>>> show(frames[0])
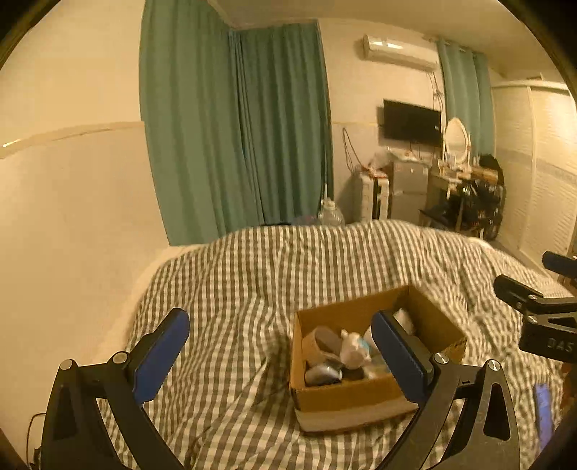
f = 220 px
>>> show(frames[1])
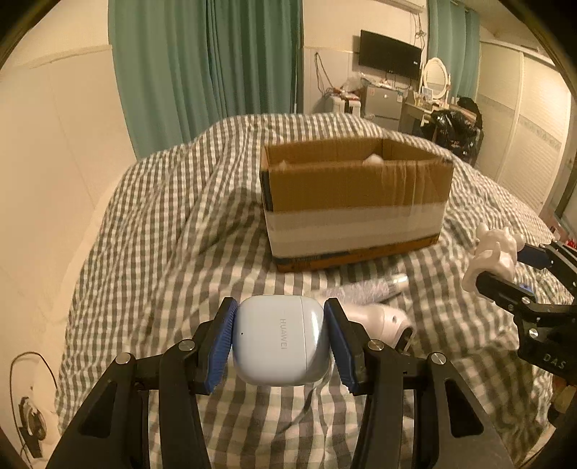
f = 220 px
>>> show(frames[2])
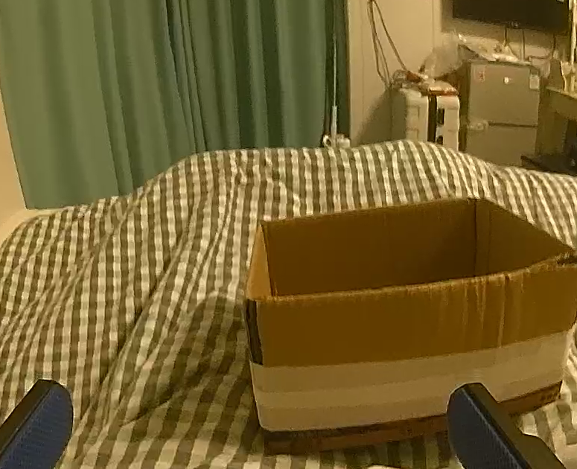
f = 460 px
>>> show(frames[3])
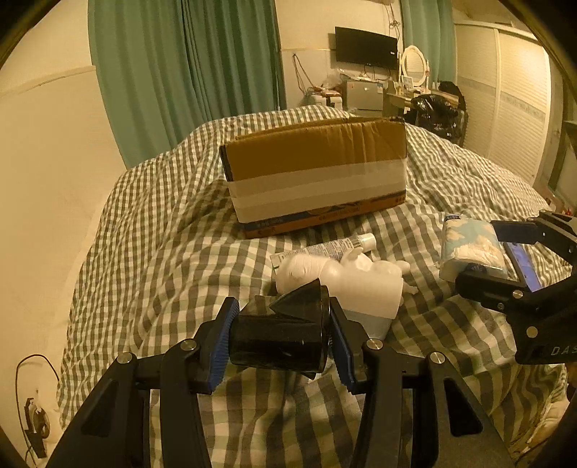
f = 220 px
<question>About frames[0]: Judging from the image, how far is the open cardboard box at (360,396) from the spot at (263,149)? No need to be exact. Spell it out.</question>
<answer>Eight feet.</answer>
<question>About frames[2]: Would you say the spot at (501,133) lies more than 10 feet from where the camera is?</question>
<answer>No.</answer>
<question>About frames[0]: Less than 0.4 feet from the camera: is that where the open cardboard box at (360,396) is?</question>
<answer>No.</answer>
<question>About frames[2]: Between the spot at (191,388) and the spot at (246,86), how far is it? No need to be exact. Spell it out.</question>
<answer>Eight feet.</answer>
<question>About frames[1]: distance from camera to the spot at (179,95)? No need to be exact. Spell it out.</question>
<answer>Four feet.</answer>
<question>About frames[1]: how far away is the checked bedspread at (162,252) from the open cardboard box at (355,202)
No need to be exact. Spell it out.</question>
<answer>One foot.</answer>
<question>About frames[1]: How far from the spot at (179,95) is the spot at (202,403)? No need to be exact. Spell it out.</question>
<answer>Five feet.</answer>
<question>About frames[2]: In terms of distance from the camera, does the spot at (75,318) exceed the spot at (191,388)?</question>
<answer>Yes.</answer>
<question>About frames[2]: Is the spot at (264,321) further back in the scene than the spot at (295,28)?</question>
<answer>No.</answer>
